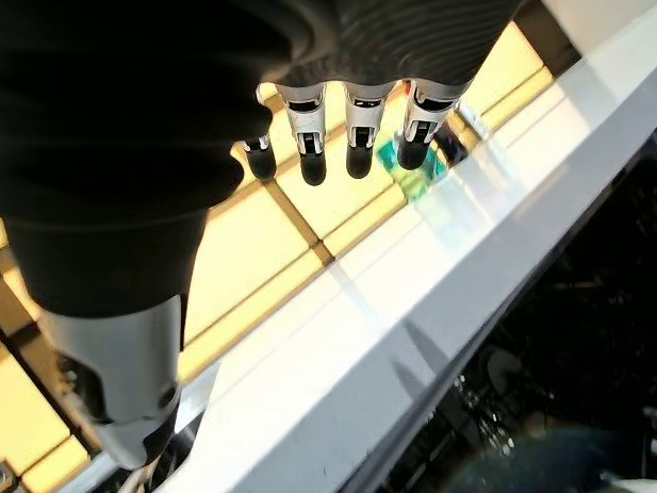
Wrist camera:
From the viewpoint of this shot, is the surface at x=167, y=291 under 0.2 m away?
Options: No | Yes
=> Yes
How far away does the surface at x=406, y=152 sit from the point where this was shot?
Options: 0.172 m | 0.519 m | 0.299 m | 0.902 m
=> 0.172 m
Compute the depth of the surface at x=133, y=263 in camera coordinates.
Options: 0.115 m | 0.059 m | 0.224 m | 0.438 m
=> 0.059 m
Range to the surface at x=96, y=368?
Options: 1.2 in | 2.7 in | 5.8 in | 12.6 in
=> 2.7 in
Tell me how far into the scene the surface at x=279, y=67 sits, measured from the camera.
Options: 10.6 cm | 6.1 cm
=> 6.1 cm
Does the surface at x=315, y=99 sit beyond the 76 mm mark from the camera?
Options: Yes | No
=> Yes
